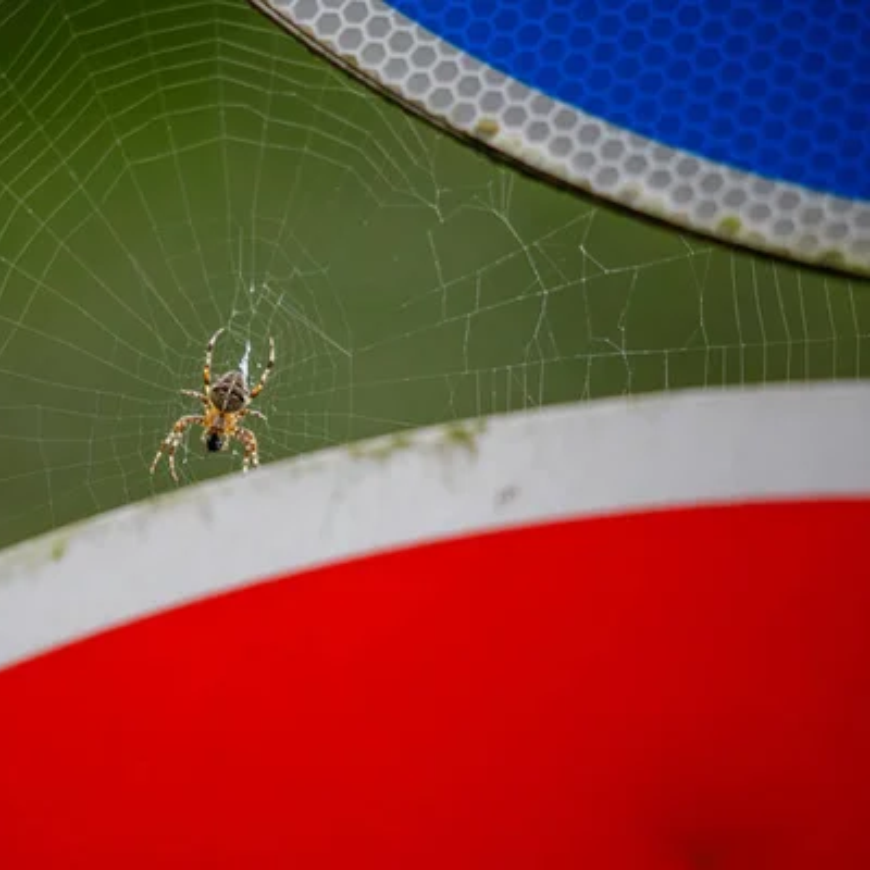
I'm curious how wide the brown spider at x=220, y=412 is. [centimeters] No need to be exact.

Roughly 2 cm.

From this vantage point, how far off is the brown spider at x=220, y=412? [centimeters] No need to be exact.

Roughly 39 cm.

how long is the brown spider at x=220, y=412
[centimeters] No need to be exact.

Roughly 4 cm.

